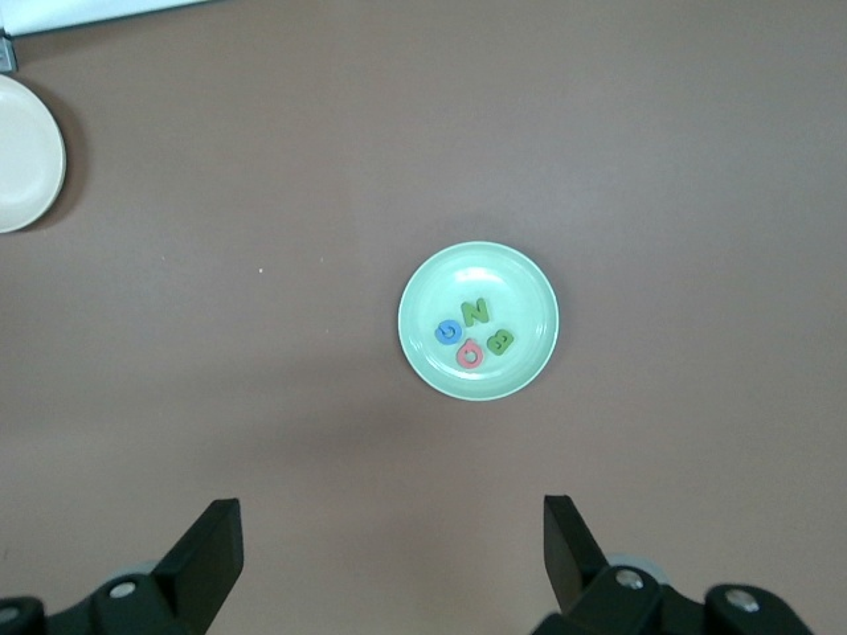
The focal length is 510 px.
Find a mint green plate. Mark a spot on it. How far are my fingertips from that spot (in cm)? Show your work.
Where the fingertips would meet: pixel (393, 505), depth ~ 16.4 cm
Mint green plate: pixel (478, 320), depth ~ 65.7 cm
Forward = object depth - fingertip depth = 65.7 - 16.4 = 49.3 cm
Right of the fingertips ~ 7.7 cm
Down from the fingertips ~ -5.8 cm
Total distance = sqrt(forward**2 + right**2 + down**2) = sqrt(49.3**2 + 7.7**2 + (-5.8)**2) = 50.2 cm
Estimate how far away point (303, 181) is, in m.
0.656
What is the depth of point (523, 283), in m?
0.646
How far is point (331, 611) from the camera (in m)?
0.714
